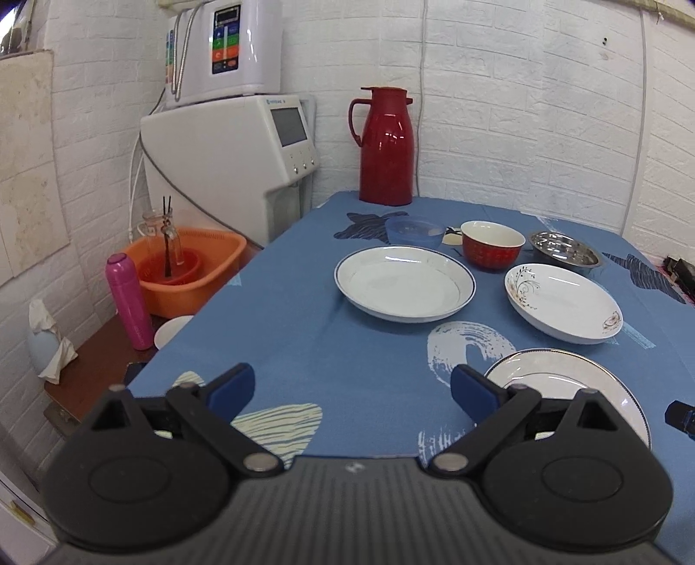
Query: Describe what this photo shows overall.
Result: Several pale plates and a few bowls sit on a covered table, with a tall jug standing at the back against a brick wall. To the left are a large white machine with a screen, an orange basin and a pink bottle. Two dark gripper fingers with blue pads reach in from the bottom.
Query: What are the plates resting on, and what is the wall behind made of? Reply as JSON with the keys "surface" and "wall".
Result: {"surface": "table with a blue patterned cover", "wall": "white-painted brick"}
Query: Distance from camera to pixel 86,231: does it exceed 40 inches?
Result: no
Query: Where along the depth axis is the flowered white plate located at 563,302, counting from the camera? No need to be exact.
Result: roughly 15 inches
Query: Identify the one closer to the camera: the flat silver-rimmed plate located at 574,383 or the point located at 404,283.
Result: the flat silver-rimmed plate
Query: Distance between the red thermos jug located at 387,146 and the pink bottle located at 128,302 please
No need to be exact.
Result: roughly 25 inches
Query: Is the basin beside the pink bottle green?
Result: No, the basin beside the pink bottle is orange.
